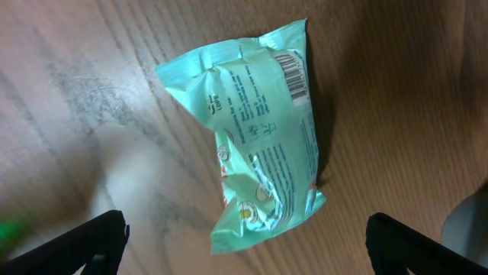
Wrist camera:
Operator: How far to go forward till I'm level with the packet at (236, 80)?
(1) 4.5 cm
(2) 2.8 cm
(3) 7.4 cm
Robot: 1
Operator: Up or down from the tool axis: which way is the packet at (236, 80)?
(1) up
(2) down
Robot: 1
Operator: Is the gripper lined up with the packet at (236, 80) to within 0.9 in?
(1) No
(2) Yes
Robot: 1
